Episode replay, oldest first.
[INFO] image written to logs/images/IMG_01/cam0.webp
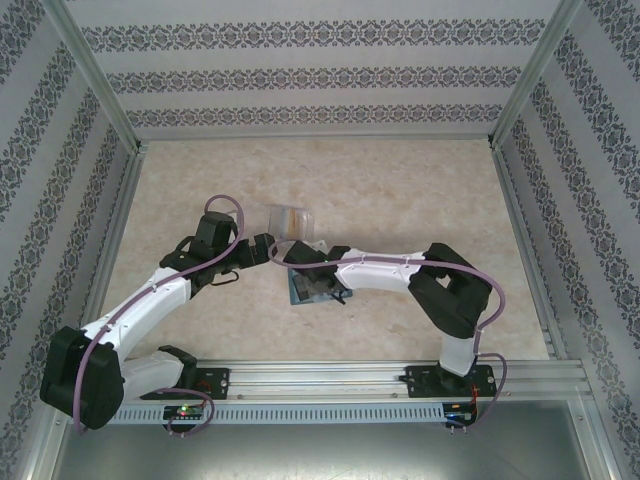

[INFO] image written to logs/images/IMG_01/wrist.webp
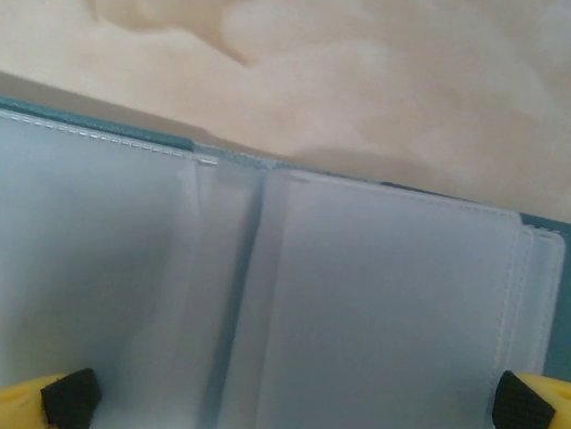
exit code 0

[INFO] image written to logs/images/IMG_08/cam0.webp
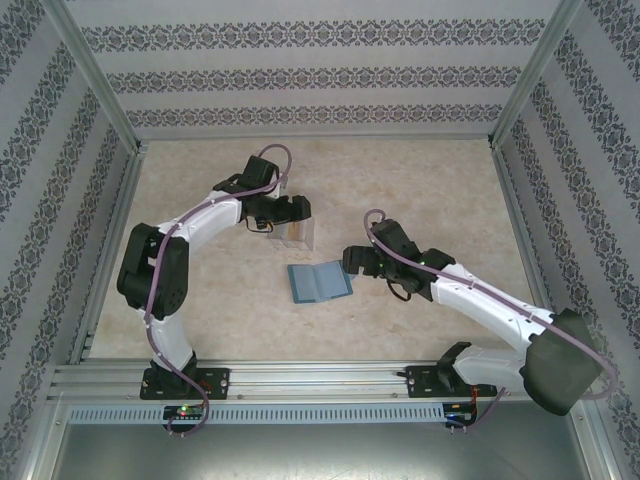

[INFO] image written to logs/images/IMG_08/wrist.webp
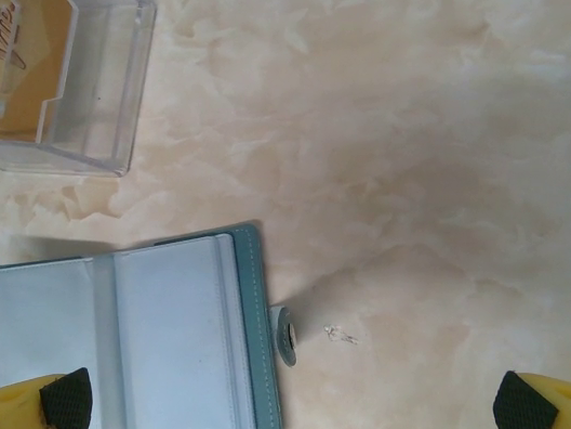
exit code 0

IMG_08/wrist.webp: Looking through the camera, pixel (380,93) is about 208 millimetres away.
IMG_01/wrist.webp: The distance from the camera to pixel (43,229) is 95 millimetres.
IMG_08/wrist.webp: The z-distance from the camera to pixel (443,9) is 206 millimetres.
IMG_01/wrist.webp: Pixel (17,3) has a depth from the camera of 95 millimetres.
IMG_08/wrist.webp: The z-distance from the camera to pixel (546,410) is 74 millimetres.
